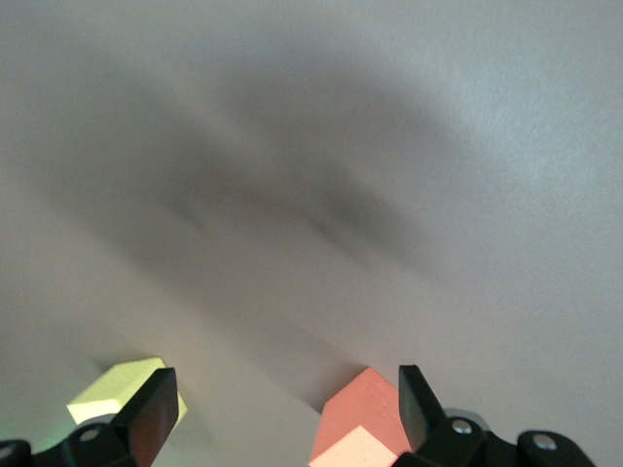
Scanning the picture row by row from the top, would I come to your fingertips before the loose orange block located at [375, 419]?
yes
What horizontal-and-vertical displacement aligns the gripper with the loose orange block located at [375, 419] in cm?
5.5 right / 8.3 down
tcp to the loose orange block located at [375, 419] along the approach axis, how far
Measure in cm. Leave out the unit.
9.3
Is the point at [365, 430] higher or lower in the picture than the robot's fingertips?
lower
